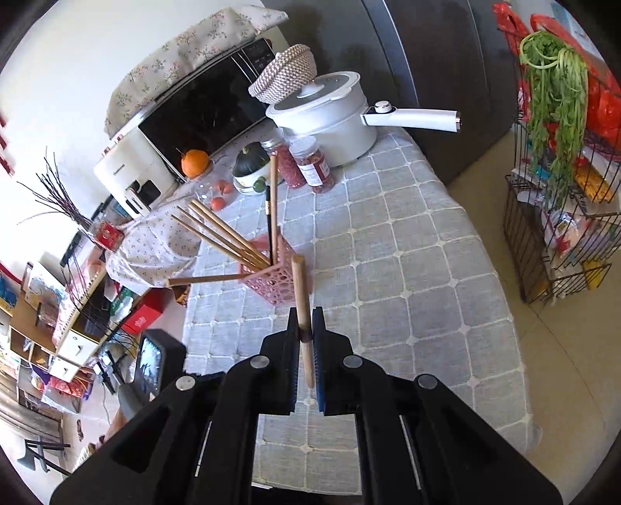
Now determine: the white pot at x=330, y=113 or the dark squash at x=250, y=163, which is farther from the camera?
Answer:
the dark squash
the camera and the microwave at x=194, y=113 less than 140 centimetres apart? Write 1 for yes and 0 for no.
Answer:
1
How far into the scene is the pink basket at x=272, y=284, counting from the camera, in cm? Round it.
Answer:
around 35 centimetres
If you stretched a string from the dark squash at x=250, y=163 straight to the pink basket at x=272, y=284, how long would it be, in cm? Round it.
Answer:
around 36 centimetres
Does the camera see pixel x=327, y=113 from a shorter distance than pixel x=331, y=65? Write 1 for yes and 0 for no.
Answer:
1
Which of pixel x=160, y=222 and pixel x=234, y=391 is at the greater distance from the camera?
Answer:
pixel x=160, y=222
Seen from the camera, which is farther off, pixel x=279, y=455 or pixel x=219, y=67?
Answer:
pixel x=219, y=67
